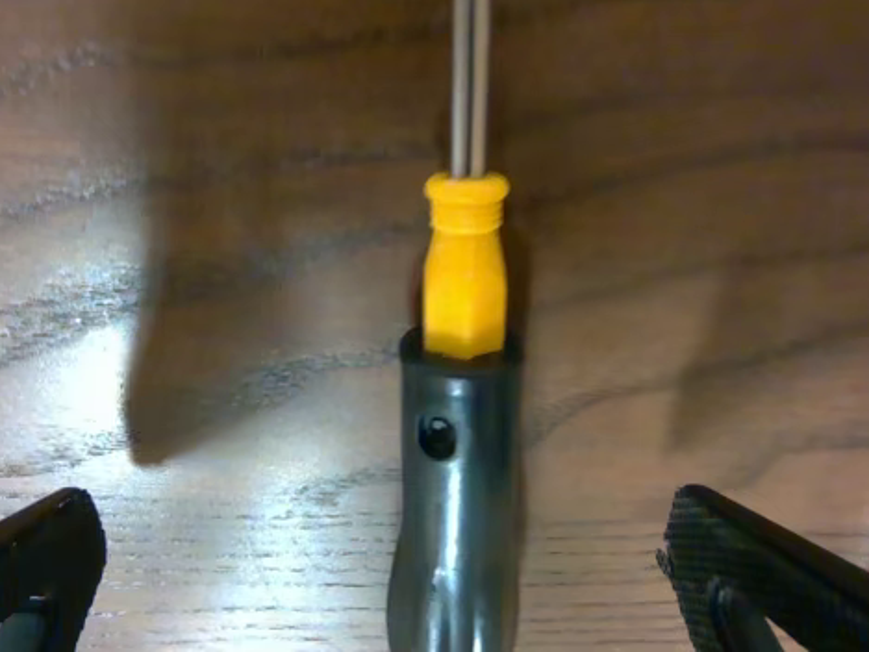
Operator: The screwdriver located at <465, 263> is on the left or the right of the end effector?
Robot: right
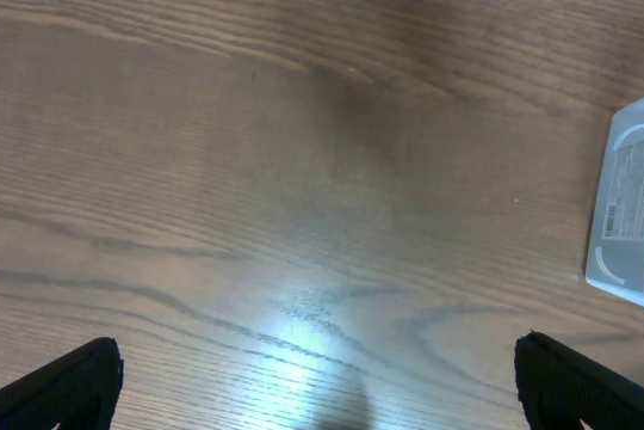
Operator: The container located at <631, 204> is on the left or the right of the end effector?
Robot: right
